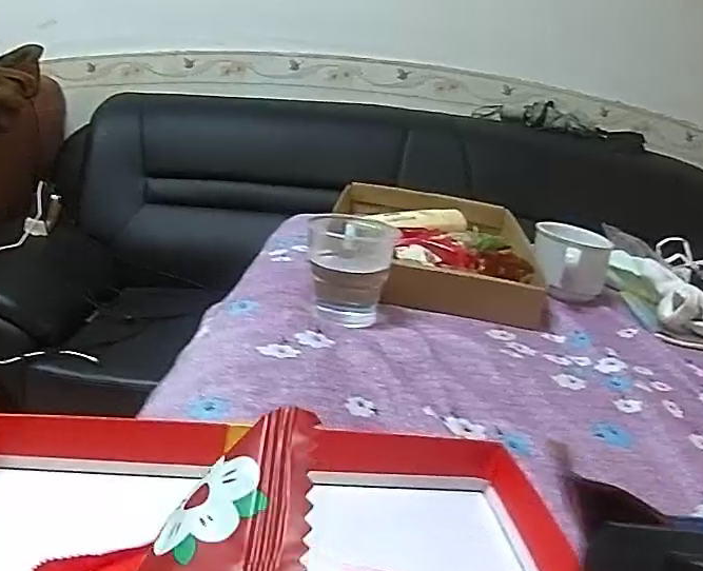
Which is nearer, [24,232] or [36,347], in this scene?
[36,347]

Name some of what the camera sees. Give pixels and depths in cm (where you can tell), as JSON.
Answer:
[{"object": "table", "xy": [592, 399], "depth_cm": 44.3}, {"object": "black leather sofa", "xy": [329, 178]}]

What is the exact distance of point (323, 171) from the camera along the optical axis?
160.2cm

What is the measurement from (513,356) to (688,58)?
1.754 metres

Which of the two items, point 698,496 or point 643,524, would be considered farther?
point 698,496

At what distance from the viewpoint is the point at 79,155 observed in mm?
1600

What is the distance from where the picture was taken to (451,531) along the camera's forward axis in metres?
0.278

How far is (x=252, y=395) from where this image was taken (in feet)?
1.202

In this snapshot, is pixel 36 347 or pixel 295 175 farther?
pixel 295 175

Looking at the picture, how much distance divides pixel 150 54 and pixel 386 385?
1.657 m

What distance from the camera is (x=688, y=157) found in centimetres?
181.7

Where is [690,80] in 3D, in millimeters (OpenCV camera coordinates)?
(1067, -682, 1755)

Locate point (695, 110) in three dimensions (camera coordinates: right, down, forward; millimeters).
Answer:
(1083, -597, 1780)

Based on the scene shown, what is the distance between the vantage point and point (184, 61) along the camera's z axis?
1.776 m

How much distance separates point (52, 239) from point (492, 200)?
3.472ft

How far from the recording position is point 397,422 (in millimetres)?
372

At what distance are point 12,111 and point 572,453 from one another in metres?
1.394

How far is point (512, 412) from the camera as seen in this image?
0.408m
